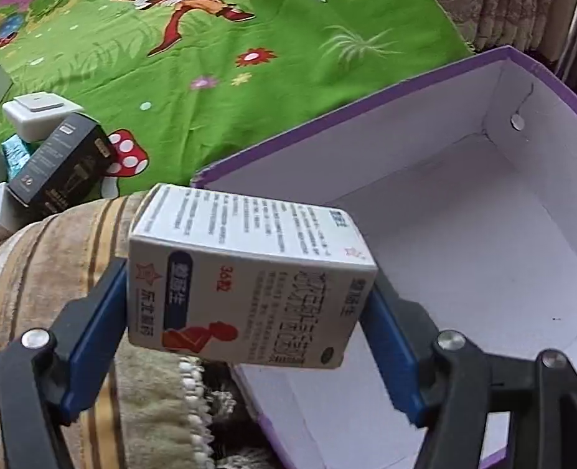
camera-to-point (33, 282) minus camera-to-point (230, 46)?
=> -6.7 in.
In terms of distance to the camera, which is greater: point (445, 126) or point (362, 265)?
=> Point (445, 126).
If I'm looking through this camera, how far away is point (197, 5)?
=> 14.7 in.
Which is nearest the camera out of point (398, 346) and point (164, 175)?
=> Point (398, 346).
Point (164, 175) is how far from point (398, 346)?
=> 8.8 in.
